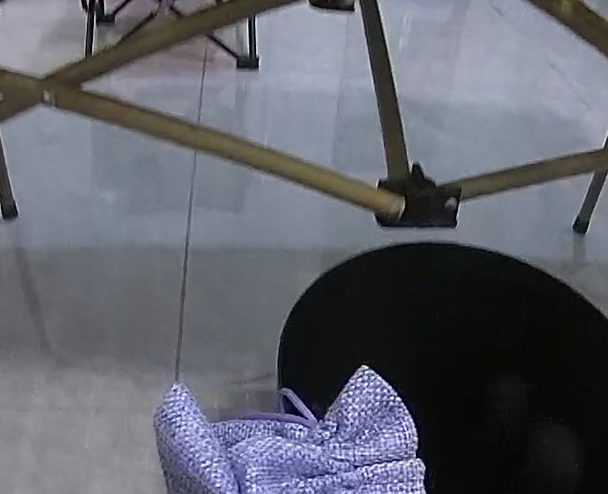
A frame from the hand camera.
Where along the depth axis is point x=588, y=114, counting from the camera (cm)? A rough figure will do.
Looks like 131 cm.
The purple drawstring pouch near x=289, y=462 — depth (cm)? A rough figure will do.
Looks like 15 cm.
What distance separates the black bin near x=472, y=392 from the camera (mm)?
481 mm from the camera.
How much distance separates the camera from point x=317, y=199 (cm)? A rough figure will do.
Close to 93 cm.
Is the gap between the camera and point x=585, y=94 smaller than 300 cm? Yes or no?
Yes.
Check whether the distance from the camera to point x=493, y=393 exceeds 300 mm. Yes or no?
Yes.
